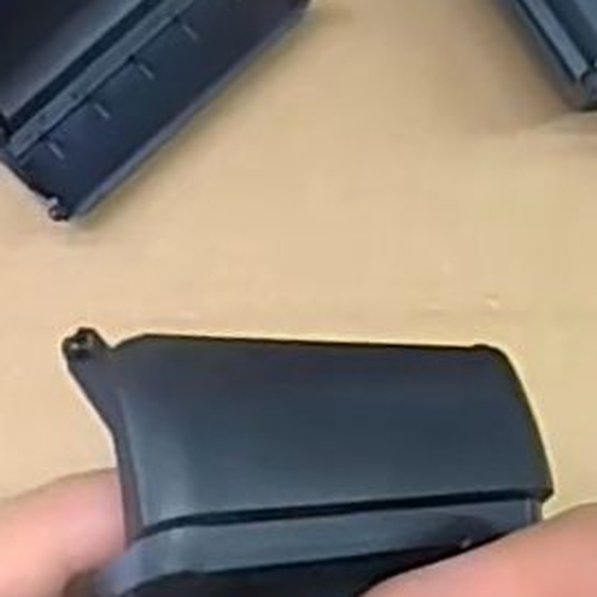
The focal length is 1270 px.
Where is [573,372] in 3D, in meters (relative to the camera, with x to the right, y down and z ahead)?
(0.055, 0.015, 0.254)

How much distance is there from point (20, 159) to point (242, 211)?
45 mm

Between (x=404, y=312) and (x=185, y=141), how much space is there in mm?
56

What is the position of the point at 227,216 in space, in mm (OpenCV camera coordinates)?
(-14, -16, 258)

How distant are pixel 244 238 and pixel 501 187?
0.176ft

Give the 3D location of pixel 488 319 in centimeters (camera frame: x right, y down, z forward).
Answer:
(3.8, 0.4, 25.4)

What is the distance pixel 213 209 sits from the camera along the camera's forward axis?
258 millimetres

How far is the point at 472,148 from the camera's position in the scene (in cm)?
26.1

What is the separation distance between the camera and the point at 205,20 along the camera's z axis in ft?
0.861

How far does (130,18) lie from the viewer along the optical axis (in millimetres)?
262

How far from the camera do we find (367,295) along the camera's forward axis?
254 mm

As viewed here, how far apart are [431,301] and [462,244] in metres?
0.014

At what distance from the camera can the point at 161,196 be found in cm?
25.8

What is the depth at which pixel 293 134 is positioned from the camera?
0.259 metres

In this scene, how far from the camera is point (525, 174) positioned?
0.261 metres

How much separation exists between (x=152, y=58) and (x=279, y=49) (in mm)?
26

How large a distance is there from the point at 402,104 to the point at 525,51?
28 mm

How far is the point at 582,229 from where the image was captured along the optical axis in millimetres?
260
